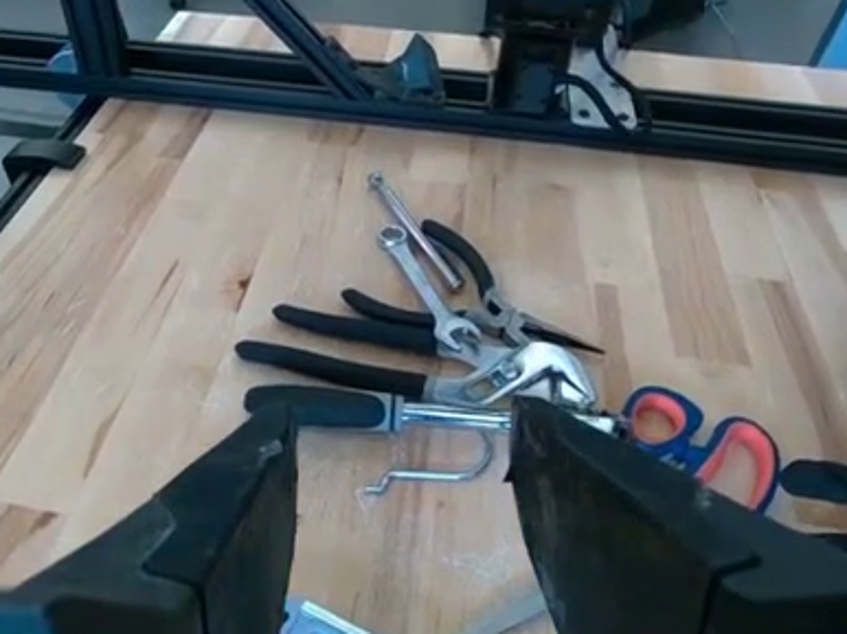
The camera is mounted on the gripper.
Q: I need the approach-axis distance from the fingertips to the scissors at x=659, y=406. Give it in centimetres. Round it. Tell me briefly.
A: 25 centimetres more.
Q: Left or right of the claw is the scissors at x=659, y=406? Tell me briefly.
A: From what I can see, right.
